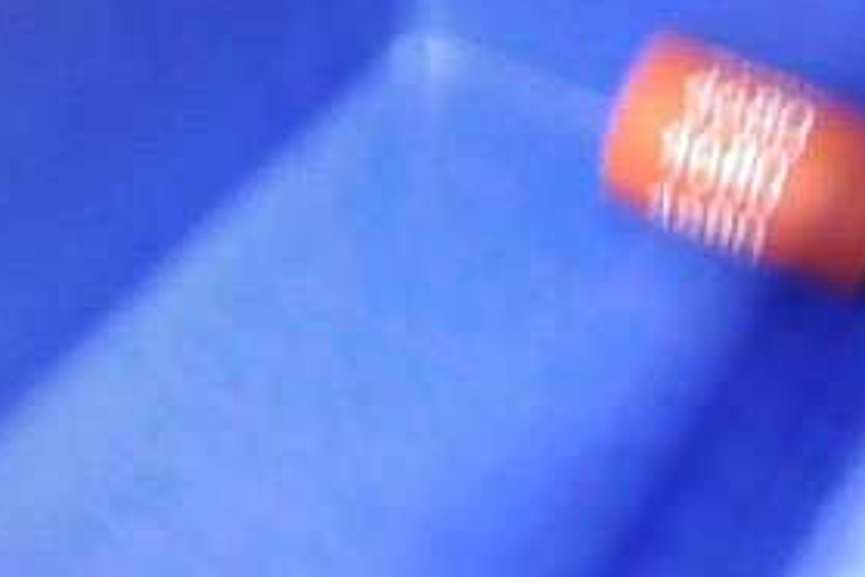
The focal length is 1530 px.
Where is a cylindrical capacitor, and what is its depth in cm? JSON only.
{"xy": [767, 156], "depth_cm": 41.5}
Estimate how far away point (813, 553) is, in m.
0.387
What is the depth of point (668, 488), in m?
0.397
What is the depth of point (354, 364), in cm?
40.6
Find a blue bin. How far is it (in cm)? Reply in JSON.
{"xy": [7, 299], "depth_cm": 33.4}
